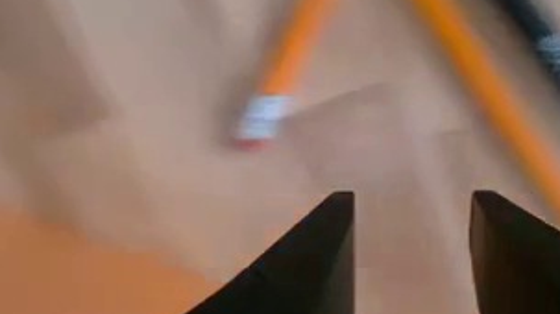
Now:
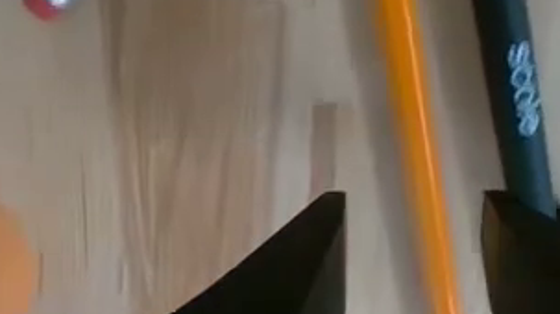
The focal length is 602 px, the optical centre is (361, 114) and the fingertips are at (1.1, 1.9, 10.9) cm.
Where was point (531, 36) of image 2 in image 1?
out of view
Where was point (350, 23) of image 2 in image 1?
[438, 75]
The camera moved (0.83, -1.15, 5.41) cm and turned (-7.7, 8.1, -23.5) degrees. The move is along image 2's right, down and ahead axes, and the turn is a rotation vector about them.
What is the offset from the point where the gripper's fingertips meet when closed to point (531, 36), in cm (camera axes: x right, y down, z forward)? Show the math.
In image 1: out of view, so can't triangulate
Depth by eye ≈ 11.3 cm
Right of the camera = (x - centre x) × depth / focal length = (531 - 361) × 11.3 / 602 = 3.2 cm
Down from the camera = (y - centre y) × depth / focal length = (36 - 114) × 11.3 / 602 = -1.5 cm
Offset = (right, down, depth) - fingertips = (3.2, -1.5, 11.3) - (1.1, 1.9, 10.9) = (2.1, -3.4, 0.4) cm
Between the fingers? no
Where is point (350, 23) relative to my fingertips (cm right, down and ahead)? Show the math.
In image 1: (438, 75)
Lens distortion: small
Without the rotation = (438, 75) rotated by (7.7, -8.1, 23.5) degrees = (381, 13)
Shift in x = 381 - 350 = 31 px
Pixels from centre = 381 - 361 = 20 px
Depth = (focal length × move right - pixels from centre × move ahead) / shift = (602 × 0.83 - 20 × 5.41) / 31 = (499.66 - 108.2) / 31 = 391.46 / 31 = 12.6 cm
Right of the camera = (x - centre x) × depth / focal length = (350 - 361) × 12.6 / 602 = -0.2 cm
Down from the camera = (y - centre y) × depth / focal length = (23 - 114) × 12.6 / 602 = -1.9 cm
Offset = (right, down, depth) - fingertips = (-0.2, -1.9, 12.6) - (1.1, 1.9, 10.9) = (-1.3, -3.8, 1.7) cm
Between the fingers? no
